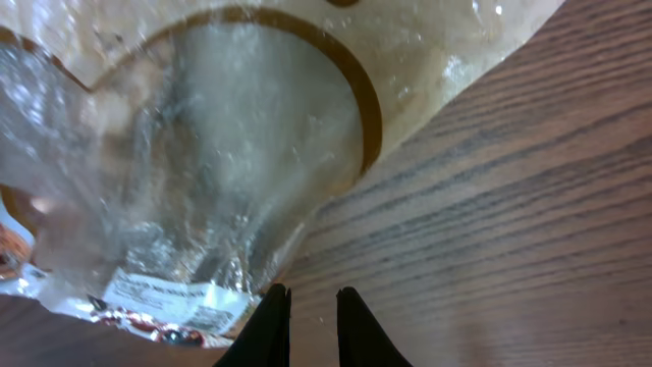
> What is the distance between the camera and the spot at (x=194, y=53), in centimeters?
The depth is 11.4 cm.
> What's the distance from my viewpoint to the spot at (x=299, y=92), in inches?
About 4.6 in from the camera.
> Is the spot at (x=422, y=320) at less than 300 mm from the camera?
Yes.
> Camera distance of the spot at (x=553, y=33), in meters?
0.100 m from the camera.
